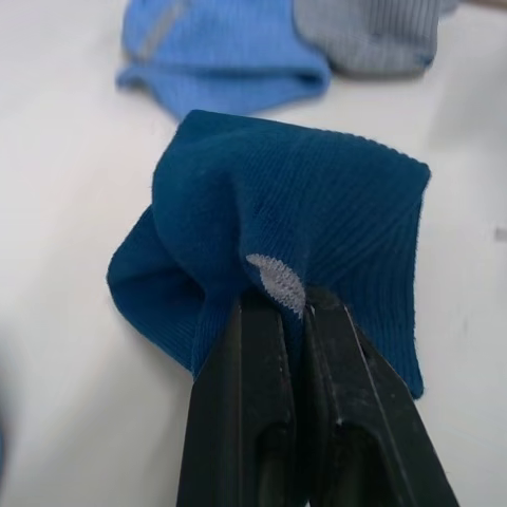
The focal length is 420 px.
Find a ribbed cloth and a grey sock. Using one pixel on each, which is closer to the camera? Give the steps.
Ribbed cloth: pixel (279, 208), depth: about 8.2 cm
Grey sock: pixel (365, 36), depth: about 22.7 cm
Compare the depths: 8.2 < 22.7
Closer: ribbed cloth
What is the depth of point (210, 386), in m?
0.06
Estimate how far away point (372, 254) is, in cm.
10.3
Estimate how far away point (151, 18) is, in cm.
23.2
